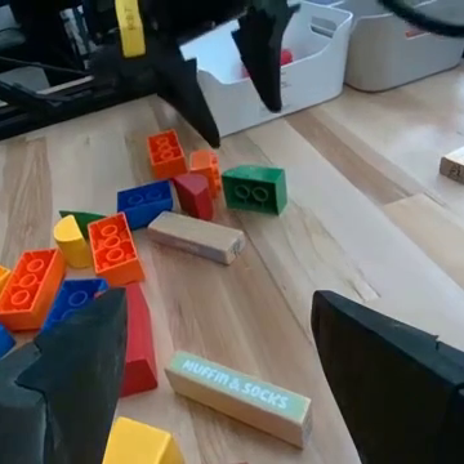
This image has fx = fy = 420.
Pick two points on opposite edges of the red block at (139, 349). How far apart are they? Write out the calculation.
Real size ≈ 6.4 cm
Endpoints: (139, 285), (139, 392)
Apparent size = 392 - 285 = 107 px
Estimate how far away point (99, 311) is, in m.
0.089
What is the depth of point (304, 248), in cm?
30.2
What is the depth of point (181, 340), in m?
0.263
